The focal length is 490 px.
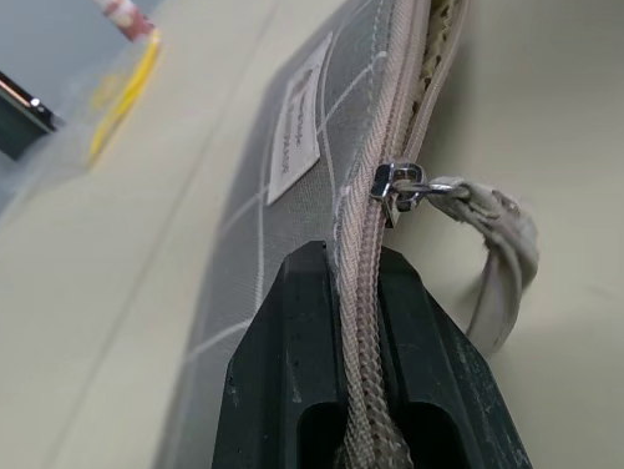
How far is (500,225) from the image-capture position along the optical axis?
83 mm

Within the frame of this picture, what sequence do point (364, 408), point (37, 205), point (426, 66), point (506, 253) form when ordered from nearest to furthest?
point (364, 408) < point (506, 253) < point (426, 66) < point (37, 205)

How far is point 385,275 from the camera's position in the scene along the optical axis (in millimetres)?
76

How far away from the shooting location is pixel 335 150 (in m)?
0.116

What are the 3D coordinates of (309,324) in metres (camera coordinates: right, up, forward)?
(0.000, -0.012, 0.069)

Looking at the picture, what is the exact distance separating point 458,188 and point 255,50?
333 millimetres

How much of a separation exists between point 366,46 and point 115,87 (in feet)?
1.689

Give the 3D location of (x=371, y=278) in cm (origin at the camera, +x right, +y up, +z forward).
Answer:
(0.9, -0.6, 7.4)

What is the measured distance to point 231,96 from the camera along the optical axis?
34.9 cm

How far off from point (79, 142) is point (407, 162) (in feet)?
1.668

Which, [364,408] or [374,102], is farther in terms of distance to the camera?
[374,102]

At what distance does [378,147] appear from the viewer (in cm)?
8.9

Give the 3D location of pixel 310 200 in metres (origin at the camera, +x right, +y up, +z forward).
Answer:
(0.000, 0.009, 0.125)

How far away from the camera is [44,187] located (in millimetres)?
517

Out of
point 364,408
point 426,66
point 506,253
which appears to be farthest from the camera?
point 426,66

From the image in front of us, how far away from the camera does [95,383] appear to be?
232mm

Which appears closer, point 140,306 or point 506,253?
point 506,253

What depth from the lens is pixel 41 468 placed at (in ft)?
0.712

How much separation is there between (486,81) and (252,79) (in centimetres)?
19.7

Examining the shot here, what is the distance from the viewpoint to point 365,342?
0.223ft

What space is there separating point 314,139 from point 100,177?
345mm

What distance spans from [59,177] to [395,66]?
1.581 feet

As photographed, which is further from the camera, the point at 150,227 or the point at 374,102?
the point at 150,227
